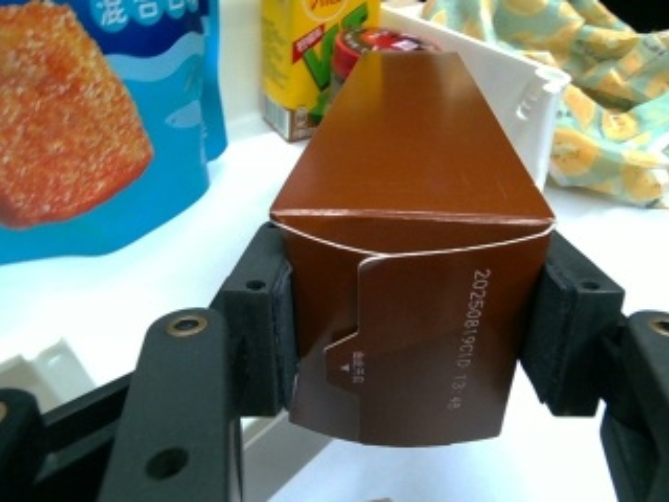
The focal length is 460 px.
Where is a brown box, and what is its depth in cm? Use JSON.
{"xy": [412, 214], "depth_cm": 8.0}
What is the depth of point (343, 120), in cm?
12.9
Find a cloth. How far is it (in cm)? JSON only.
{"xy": [649, 137], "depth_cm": 30.0}
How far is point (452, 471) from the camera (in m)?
0.156
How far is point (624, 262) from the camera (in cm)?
26.1
